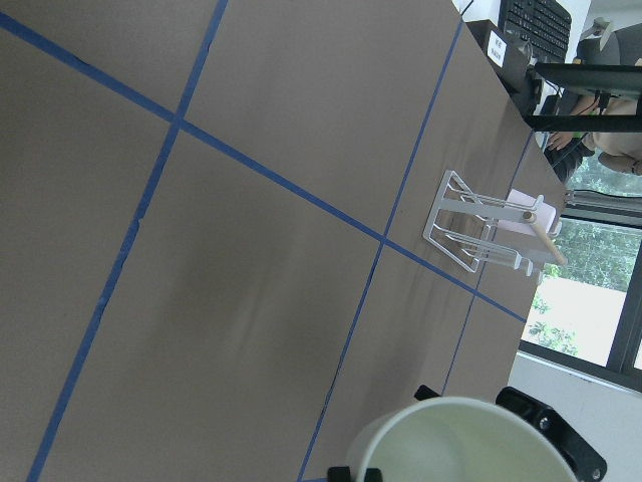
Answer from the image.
viewer distance to the spot at pixel (294, 135): 56.7 cm
depth of the spot at pixel (362, 213): 69.3 cm
the spot at pixel (294, 135)–the spot at pixel (362, 213) distance: 17.9 cm
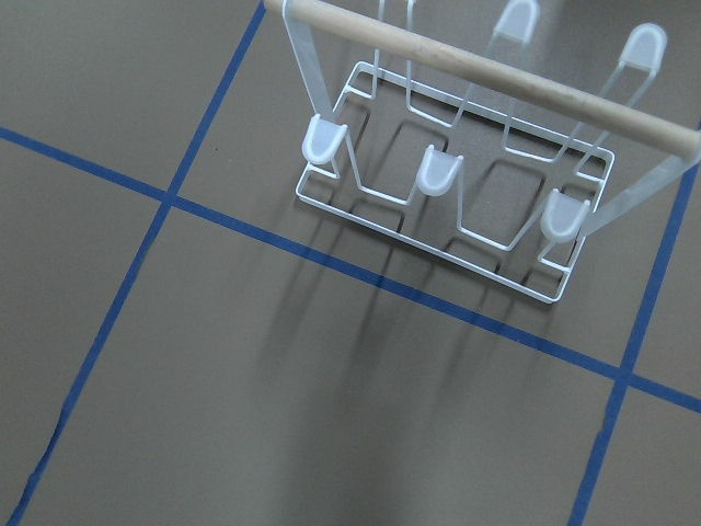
viewer distance to the spot at pixel (490, 483): 38.0 cm
depth of the spot at pixel (283, 313): 41.7 cm
the spot at pixel (10, 138)–the spot at pixel (541, 143) distance: 48.0 cm
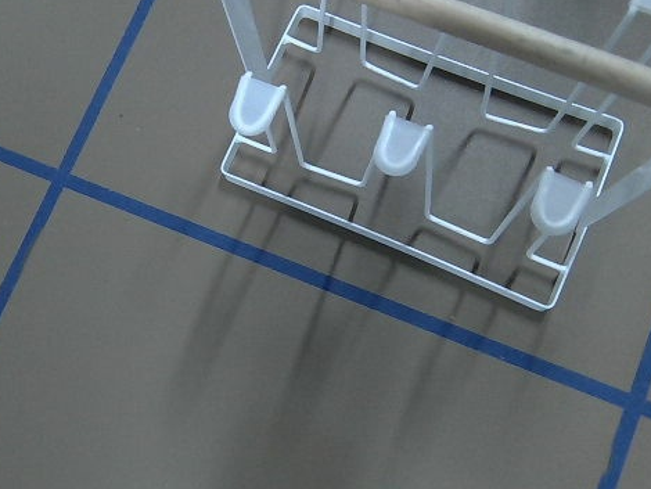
viewer distance to the spot at pixel (128, 9): 46.1 cm
depth of the spot at pixel (592, 65): 25.1 cm
the spot at pixel (646, 86)–the spot at pixel (592, 65) distance: 2.1 cm
